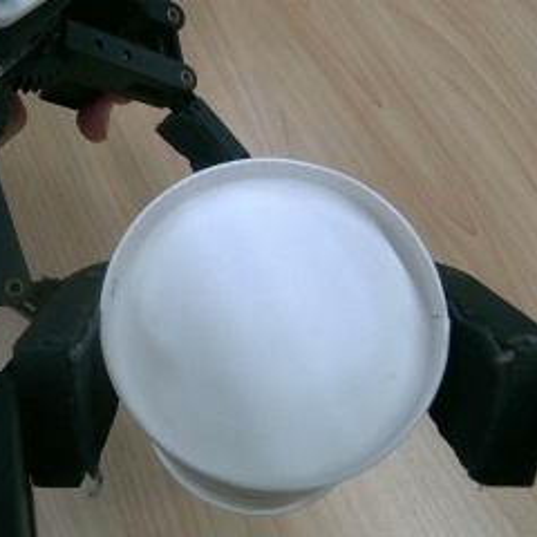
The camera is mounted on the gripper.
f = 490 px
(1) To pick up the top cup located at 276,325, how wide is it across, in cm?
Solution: 5.4 cm
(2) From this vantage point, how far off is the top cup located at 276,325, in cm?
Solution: 7.8 cm
